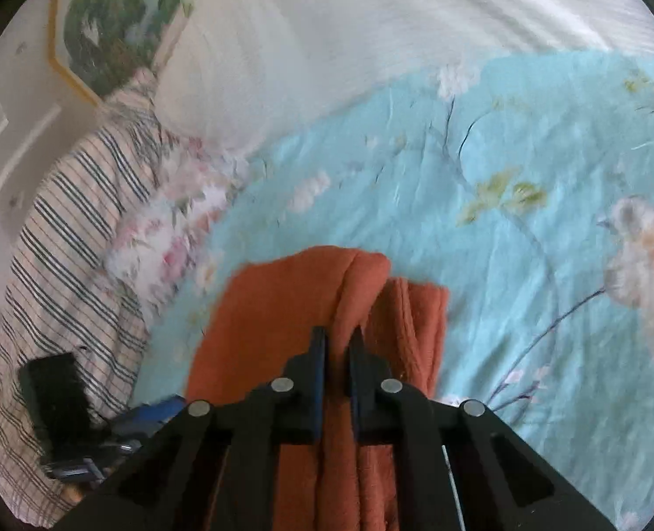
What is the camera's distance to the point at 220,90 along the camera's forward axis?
402mm

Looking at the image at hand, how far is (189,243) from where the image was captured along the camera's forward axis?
0.533 m

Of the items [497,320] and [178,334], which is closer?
[497,320]

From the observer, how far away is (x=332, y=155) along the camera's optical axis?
0.342 m

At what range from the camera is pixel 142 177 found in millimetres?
570

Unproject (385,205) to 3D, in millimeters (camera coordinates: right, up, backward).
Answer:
(54, 56, -245)

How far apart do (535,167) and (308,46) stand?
32.6cm

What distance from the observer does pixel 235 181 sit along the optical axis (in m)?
0.555

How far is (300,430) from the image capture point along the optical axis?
0.066 metres

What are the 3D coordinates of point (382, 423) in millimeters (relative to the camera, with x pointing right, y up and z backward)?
(16, -45, -67)

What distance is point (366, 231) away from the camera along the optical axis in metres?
0.248

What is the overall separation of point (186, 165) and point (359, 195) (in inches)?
21.05

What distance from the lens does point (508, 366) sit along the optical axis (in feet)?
0.413

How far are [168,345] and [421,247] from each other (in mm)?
463

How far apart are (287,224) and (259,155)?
27.0 centimetres

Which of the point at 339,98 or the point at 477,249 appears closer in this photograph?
the point at 477,249

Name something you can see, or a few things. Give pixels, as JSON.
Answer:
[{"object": "plaid blanket", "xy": [64, 221]}]

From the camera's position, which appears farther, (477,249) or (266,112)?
(266,112)
